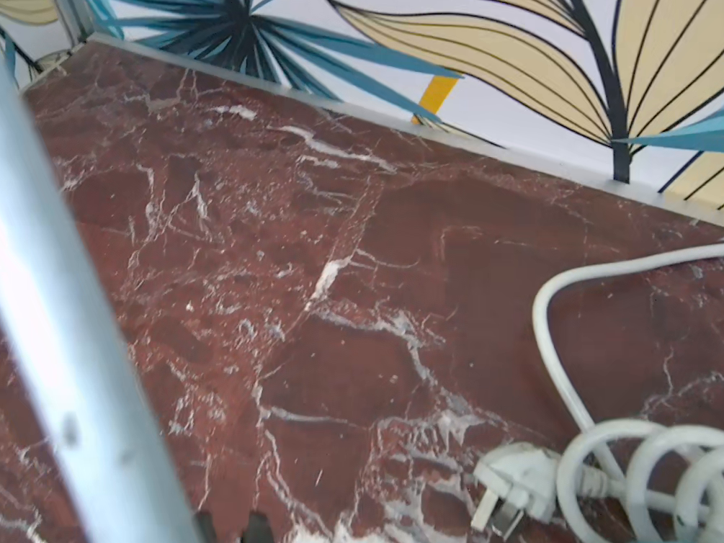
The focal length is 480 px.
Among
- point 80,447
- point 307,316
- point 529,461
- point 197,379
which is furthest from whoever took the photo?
point 307,316

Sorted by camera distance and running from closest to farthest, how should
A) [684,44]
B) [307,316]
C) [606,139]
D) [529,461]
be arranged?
[529,461]
[307,316]
[684,44]
[606,139]

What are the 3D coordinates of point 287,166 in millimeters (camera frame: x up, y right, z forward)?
(87, -69, 428)

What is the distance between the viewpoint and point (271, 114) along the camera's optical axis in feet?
1.55

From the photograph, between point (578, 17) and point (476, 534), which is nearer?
point (476, 534)

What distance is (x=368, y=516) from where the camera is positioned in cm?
27.3

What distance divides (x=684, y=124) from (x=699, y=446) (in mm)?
236

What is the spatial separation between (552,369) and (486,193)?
0.482 feet

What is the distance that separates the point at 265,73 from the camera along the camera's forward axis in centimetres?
53.1

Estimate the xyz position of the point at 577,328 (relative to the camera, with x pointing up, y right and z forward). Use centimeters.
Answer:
(-3.1, 12.3, 34.5)

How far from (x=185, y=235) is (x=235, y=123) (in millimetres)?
140

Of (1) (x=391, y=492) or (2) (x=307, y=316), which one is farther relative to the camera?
(2) (x=307, y=316)

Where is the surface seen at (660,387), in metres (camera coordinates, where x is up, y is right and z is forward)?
(-0.059, 0.155, 0.326)

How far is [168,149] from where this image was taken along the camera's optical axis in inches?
17.49

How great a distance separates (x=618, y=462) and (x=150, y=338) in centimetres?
28.1

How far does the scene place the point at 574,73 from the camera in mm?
405

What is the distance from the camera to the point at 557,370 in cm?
30.8

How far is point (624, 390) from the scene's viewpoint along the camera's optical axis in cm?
32.3

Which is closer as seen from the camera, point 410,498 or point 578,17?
point 410,498

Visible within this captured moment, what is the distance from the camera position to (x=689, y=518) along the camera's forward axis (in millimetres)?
242

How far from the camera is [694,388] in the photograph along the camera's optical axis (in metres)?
0.33

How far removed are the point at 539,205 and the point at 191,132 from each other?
309mm

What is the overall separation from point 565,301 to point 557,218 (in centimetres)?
6.7
